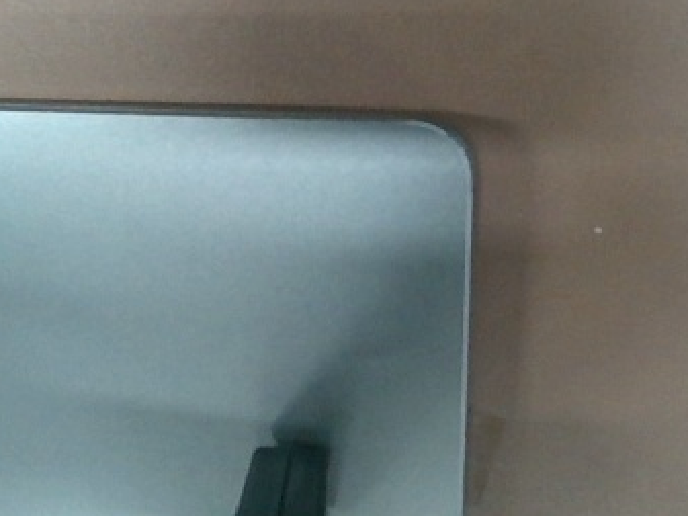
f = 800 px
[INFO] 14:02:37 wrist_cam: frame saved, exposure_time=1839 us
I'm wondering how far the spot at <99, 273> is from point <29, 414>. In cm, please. 4.3 centimetres
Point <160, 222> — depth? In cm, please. 15.3 centimetres
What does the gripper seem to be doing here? It seems to be hovering over or reaching toward a flat object on a surface, though the exact task isn't clear.
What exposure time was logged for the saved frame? 1839 us
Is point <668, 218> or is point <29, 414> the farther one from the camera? point <29, 414>
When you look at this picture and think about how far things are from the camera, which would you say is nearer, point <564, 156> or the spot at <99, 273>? point <564, 156>
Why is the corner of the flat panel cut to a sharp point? It isn't sharp; the visible corner of the panel is rounded.
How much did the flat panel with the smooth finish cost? The photo can't show what it cost.
